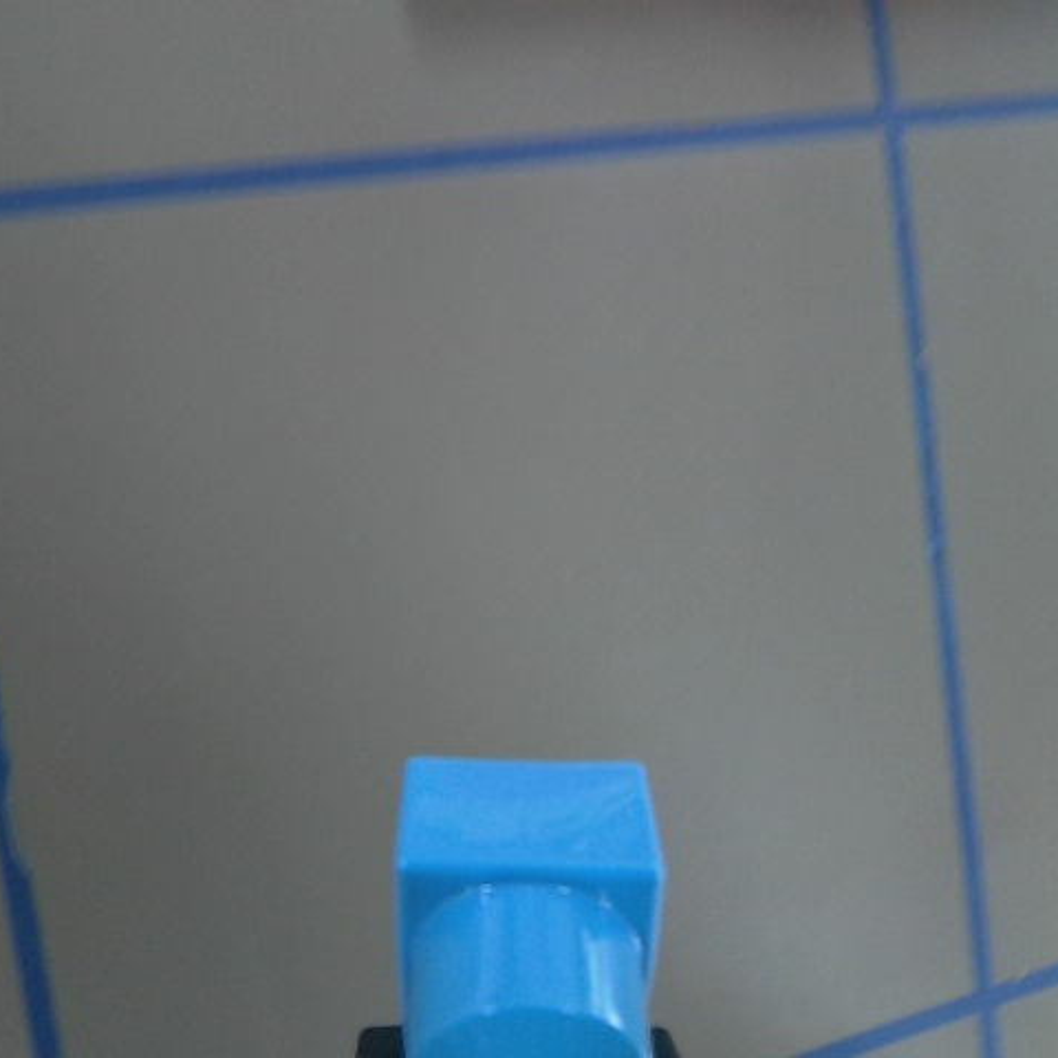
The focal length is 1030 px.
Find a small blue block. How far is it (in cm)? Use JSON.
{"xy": [527, 860], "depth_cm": 14.2}
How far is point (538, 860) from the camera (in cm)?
14.2
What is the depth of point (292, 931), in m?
0.385
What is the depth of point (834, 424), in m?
0.431
